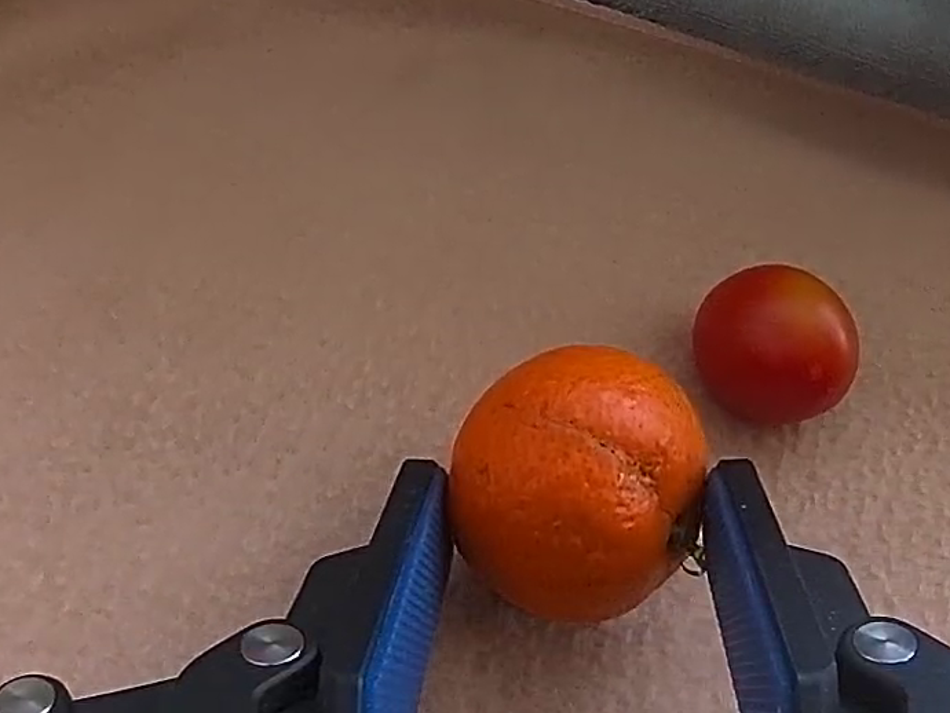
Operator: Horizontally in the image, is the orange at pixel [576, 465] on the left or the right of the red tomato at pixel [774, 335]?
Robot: left
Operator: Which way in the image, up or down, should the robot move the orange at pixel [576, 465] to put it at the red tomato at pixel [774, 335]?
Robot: up
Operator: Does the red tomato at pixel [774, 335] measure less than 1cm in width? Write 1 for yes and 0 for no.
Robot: 0
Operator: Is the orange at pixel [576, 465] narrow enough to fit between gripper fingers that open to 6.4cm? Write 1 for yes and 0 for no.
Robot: 1
